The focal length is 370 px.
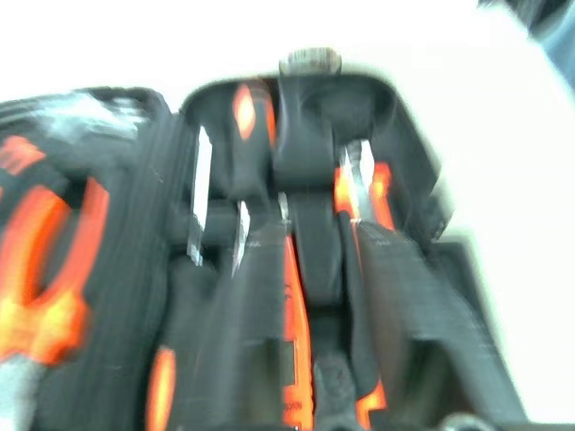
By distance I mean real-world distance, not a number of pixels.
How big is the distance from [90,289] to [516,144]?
0.257 meters

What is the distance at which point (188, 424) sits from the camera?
0.189 ft

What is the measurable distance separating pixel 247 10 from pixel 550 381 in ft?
1.119

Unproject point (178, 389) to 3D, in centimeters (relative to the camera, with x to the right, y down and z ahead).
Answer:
(-3.9, 6.2, 13.3)

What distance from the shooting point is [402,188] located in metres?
0.187

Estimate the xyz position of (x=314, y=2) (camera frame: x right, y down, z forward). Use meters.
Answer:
(0.024, -0.195, 0.337)

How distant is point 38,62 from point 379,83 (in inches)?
10.08

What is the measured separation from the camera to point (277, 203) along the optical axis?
0.193 metres

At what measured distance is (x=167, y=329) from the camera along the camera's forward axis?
153 mm

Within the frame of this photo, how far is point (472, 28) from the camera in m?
0.316

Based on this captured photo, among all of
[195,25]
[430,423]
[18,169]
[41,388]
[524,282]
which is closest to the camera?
[430,423]

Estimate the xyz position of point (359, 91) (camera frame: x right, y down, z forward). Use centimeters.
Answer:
(4.6, -7.9, 23.6)

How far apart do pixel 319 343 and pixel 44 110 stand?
23.4 centimetres

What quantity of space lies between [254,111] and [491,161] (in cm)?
15.0

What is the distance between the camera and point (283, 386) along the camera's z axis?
0.069 metres

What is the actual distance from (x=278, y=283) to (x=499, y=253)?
0.164m

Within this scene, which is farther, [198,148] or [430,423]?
[198,148]

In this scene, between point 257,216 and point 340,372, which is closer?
point 340,372

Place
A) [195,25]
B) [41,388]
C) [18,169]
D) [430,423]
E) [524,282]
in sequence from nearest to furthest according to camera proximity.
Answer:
[430,423] → [41,388] → [524,282] → [18,169] → [195,25]

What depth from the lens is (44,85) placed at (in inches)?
10.46

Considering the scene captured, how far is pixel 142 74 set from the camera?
27.3cm

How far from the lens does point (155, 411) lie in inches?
5.20

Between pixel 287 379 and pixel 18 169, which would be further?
pixel 18 169
